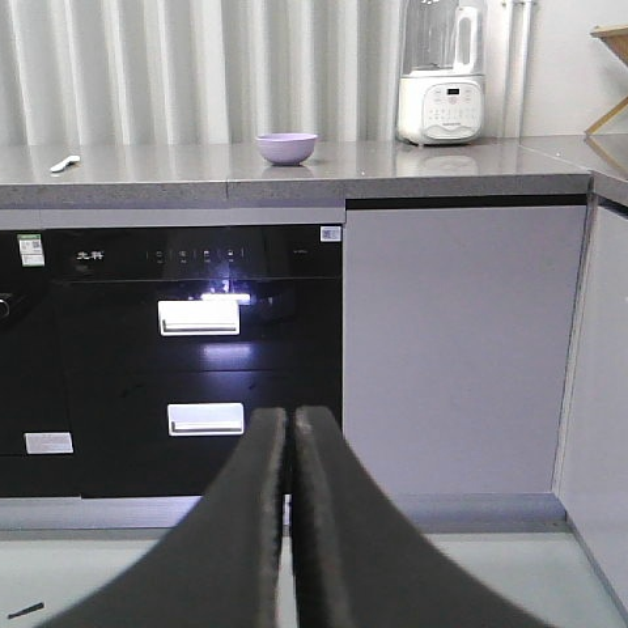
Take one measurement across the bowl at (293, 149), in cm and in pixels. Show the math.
Actual size: about 11.1 cm
Opposite edges: (259, 149), (313, 149)
Size in pixels = 313 - 259 = 54 px
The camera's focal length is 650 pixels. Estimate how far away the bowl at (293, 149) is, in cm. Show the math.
Depth = focal length * actual size / size in pixels = 650 * 11.1 / 54 = 133.6 cm
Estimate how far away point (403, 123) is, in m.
1.668
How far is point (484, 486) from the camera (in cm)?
145.2
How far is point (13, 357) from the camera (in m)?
1.345
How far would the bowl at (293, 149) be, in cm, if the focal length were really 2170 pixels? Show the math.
Depth = focal length * actual size / size in pixels = 2170 * 11.1 / 54 = 446.1 cm
